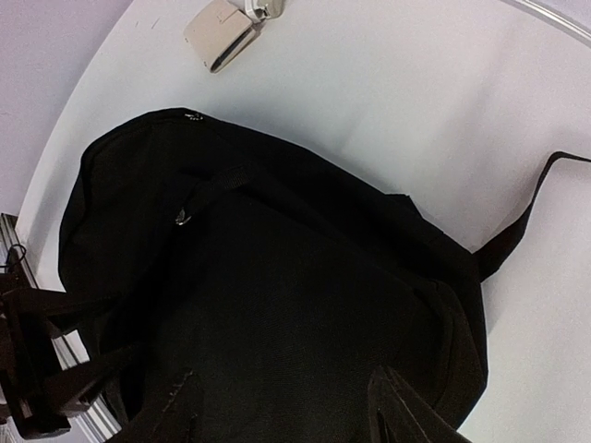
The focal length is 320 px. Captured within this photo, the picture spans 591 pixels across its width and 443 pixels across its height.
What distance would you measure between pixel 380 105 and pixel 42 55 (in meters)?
0.613

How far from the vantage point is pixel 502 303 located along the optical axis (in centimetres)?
21.5

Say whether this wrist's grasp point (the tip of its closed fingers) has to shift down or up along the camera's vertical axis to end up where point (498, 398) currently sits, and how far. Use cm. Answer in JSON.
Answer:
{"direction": "down", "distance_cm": 9.8}

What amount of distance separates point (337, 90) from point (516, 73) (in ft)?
0.605

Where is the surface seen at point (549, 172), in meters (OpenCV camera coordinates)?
(0.228, -0.044, 0.211)

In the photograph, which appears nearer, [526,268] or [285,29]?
[526,268]

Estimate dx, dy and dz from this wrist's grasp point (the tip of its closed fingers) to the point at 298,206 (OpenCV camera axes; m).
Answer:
(0.003, -0.060, 0.083)

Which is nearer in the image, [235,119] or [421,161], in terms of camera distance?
[421,161]

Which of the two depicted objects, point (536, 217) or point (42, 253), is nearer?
point (536, 217)

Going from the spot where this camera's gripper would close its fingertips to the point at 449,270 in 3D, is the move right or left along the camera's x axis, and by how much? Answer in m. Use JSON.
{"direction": "right", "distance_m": 0.110}

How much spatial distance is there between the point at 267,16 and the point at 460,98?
247 millimetres

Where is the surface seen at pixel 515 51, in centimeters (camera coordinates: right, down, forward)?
(22.8, -17.2, 23.1)

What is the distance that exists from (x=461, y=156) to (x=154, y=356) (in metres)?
0.290

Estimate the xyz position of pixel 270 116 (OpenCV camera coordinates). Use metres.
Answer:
(-0.019, -0.110, 0.318)

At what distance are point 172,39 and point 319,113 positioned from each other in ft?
0.946

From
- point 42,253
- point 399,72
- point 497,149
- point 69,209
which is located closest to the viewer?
point 497,149

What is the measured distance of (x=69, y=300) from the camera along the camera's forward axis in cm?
17.4

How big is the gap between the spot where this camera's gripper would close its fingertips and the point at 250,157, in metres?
0.143

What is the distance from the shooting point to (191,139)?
0.722 feet

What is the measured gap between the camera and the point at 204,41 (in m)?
0.353

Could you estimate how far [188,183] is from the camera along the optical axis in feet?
0.618

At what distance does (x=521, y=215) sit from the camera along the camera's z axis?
0.218 meters

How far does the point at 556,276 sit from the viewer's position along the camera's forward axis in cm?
19.8

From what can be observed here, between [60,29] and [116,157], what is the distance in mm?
432

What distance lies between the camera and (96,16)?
0.464m

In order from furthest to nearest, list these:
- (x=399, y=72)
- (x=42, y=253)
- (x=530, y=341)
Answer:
1. (x=42, y=253)
2. (x=399, y=72)
3. (x=530, y=341)

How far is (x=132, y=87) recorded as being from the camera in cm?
42.0
